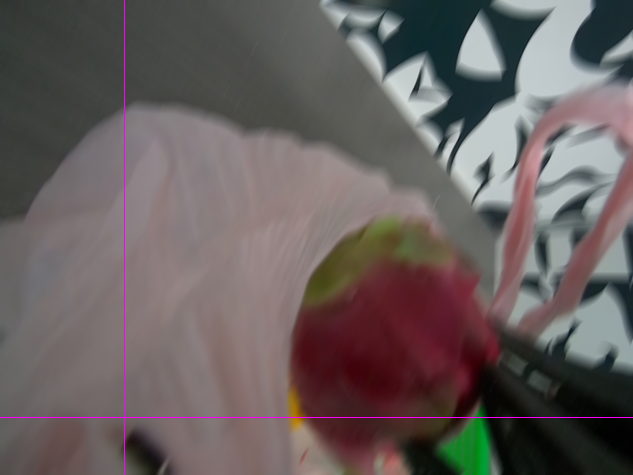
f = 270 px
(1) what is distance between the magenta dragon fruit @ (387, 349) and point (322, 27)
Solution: 444 mm
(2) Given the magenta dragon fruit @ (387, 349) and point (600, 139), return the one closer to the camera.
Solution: the magenta dragon fruit @ (387, 349)
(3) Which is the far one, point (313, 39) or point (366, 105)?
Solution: point (366, 105)
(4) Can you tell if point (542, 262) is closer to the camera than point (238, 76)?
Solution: no
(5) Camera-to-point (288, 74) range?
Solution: 341 mm
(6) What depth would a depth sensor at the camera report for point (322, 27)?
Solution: 385 mm
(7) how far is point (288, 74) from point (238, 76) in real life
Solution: 72 mm
